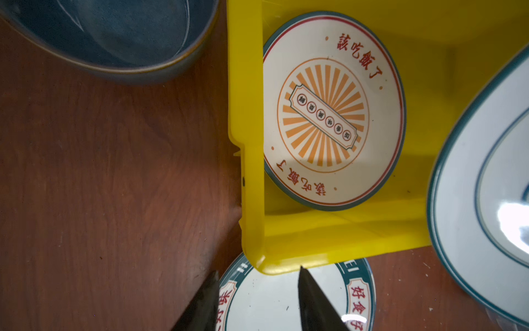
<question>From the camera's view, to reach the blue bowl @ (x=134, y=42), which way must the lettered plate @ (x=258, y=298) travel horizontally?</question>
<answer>Left.</answer>
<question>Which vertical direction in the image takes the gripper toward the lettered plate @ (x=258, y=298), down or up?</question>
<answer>Down.</answer>
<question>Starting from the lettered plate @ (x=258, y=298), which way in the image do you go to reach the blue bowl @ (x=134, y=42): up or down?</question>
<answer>Up.</answer>
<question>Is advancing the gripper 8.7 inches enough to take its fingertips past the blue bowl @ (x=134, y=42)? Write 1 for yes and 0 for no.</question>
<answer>1</answer>
